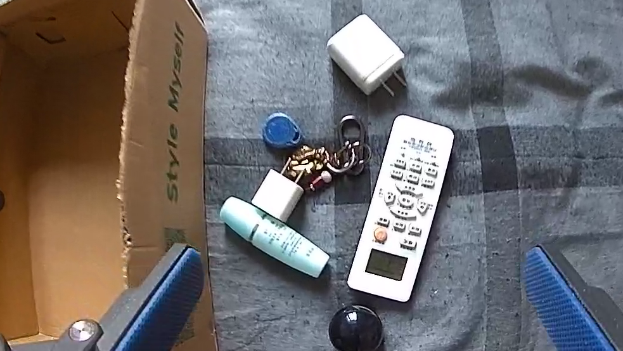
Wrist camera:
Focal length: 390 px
is the white remote at (410, 181) over 0.08 m wide
Answer: No.
Which has more distance from the camera: the blue tag at (279, 132) or the dark ball at (357, 327)?
Answer: blue tag
Need to know how long the white remote at (410, 181) is before moving on. (in m) Roughly is fine.
Answer: 0.13
